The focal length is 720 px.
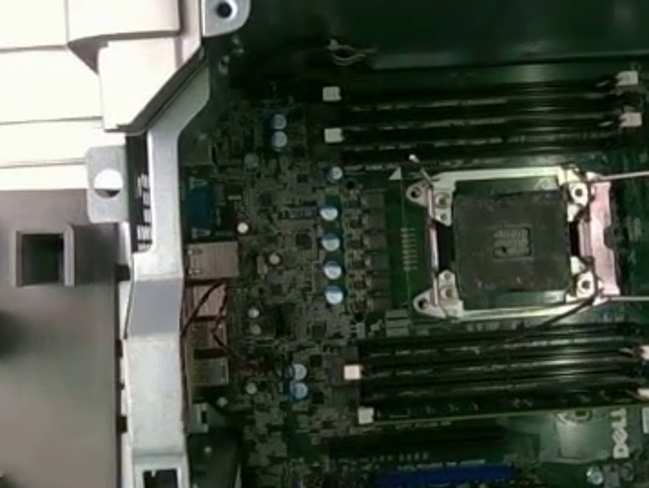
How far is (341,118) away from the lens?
1.166 ft

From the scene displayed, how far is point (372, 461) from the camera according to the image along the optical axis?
0.363 metres

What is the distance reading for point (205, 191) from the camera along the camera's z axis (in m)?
0.358

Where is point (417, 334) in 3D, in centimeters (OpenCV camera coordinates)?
(4.7, 4.5, 36.6)

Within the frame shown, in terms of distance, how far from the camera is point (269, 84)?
0.360m

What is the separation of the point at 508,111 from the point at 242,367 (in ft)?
0.610

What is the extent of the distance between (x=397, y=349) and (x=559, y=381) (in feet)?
0.271

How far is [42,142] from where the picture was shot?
14.67 inches

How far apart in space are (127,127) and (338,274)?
0.163 m

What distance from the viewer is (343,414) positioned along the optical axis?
36.4 cm

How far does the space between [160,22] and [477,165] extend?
204mm

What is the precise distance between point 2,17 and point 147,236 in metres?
0.221

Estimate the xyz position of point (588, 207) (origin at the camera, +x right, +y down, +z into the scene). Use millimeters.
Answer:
(132, -18, 367)

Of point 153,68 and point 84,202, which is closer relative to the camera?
point 153,68

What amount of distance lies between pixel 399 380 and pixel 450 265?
62 millimetres

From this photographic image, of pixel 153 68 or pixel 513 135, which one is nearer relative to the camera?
pixel 153 68

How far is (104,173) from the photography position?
22.4 centimetres

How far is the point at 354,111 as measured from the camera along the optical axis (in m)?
0.359

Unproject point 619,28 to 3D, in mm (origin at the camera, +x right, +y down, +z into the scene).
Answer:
(123, -90, 303)

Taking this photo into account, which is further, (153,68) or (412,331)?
(412,331)

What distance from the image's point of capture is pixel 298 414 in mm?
362
